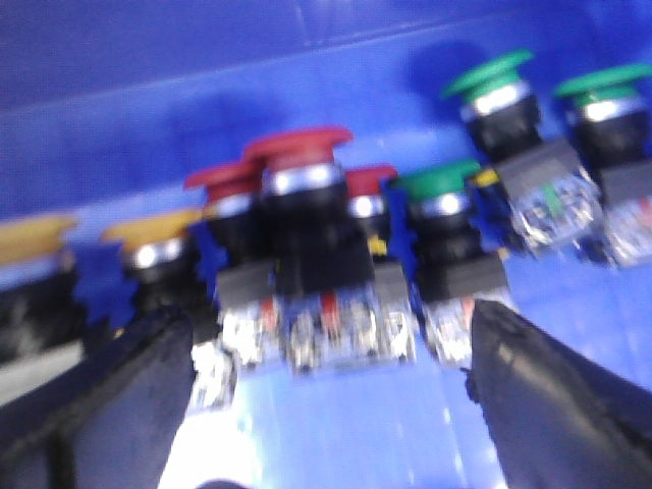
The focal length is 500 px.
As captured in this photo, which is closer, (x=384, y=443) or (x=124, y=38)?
(x=124, y=38)

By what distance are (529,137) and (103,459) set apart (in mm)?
182

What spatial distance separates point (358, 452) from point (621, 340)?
0.129 m

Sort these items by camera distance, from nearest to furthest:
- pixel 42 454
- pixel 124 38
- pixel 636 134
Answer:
pixel 42 454 → pixel 124 38 → pixel 636 134

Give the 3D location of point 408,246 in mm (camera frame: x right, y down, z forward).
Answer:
(34, 10, 211)

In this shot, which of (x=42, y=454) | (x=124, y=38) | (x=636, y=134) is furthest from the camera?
(x=636, y=134)

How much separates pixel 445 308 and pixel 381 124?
8.4 cm

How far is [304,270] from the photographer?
159mm

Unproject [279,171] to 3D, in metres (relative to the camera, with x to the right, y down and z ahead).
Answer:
(-0.015, -0.016, 0.163)

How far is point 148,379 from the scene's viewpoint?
3.46 inches

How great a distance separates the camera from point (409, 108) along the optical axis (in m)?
0.224

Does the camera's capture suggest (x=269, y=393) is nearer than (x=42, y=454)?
No

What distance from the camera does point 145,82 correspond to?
0.206 m

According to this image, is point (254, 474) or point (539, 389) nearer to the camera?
point (539, 389)

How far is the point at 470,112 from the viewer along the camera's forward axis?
0.203 meters

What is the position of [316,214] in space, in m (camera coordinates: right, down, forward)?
(-0.003, -0.002, 0.162)

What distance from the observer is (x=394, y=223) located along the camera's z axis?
0.214 meters

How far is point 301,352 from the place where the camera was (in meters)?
0.168

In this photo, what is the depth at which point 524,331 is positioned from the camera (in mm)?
91

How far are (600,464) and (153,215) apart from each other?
0.182m

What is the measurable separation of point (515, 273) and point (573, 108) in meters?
0.075

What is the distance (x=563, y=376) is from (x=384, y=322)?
0.379 ft

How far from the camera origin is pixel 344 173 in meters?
0.171
